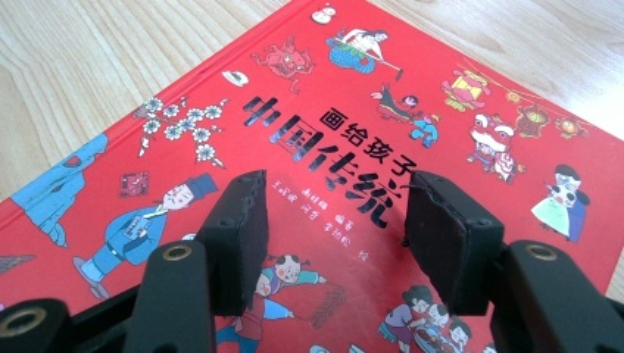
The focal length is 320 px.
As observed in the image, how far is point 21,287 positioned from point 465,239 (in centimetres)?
12.8

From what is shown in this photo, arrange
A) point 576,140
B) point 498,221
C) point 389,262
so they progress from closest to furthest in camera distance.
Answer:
point 498,221
point 389,262
point 576,140

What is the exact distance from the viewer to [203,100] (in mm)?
135

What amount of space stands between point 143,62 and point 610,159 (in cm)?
21.3

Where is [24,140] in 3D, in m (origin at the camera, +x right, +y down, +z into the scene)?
(-0.123, -0.015, 0.136)

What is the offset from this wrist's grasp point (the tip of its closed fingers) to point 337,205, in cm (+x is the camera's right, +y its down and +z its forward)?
(0.1, 0.4, 0.3)

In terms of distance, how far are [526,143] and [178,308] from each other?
14.1 cm

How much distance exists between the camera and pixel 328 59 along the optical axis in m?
0.148

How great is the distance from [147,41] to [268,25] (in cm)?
6.4

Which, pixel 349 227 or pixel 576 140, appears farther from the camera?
pixel 576 140

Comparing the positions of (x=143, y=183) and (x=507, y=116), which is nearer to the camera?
(x=143, y=183)

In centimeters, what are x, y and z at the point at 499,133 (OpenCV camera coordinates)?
(7.9, -1.8, 13.3)

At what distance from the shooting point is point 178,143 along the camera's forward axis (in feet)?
0.409

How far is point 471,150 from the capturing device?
12.8 centimetres

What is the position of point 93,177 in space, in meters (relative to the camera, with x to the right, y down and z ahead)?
(-0.080, 0.000, 0.117)

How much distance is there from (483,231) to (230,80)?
0.116 meters

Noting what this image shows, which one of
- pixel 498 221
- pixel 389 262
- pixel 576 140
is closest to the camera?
pixel 498 221

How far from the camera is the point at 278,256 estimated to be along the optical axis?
0.106 meters

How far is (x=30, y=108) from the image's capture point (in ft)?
0.470

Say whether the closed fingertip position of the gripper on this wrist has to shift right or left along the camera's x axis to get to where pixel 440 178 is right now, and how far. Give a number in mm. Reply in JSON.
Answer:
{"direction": "right", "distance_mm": 25}

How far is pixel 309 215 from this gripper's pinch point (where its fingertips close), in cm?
1.2

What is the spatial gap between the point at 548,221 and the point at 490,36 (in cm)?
11.4

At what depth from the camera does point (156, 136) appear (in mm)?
126

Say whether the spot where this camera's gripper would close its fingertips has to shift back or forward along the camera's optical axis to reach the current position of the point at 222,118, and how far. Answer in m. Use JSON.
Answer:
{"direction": "forward", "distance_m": 0.018}

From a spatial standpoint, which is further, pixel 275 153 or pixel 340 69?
pixel 340 69

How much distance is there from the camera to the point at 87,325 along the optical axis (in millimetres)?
56

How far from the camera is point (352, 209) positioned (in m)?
0.115
